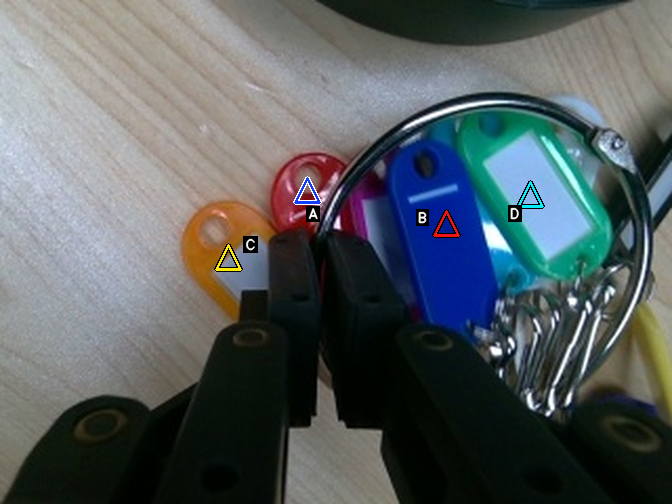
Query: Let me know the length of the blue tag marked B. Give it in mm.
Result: 45
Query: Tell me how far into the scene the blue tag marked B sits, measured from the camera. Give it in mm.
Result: 108
